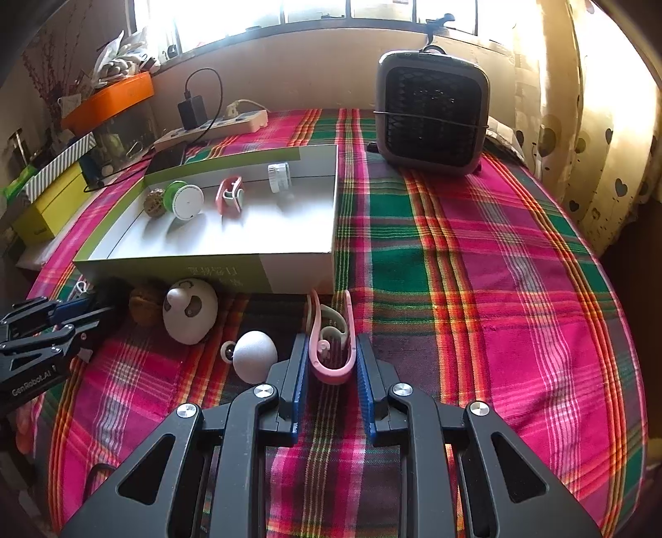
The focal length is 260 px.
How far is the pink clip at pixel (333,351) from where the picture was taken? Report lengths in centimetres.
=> 11.5 centimetres
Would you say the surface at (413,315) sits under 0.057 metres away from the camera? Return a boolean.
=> false
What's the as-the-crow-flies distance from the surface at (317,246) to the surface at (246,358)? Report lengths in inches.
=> 3.8 inches
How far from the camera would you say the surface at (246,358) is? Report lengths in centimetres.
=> 10.6 centimetres
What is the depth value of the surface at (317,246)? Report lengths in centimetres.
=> 17.8 centimetres
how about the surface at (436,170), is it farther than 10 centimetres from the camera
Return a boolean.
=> true
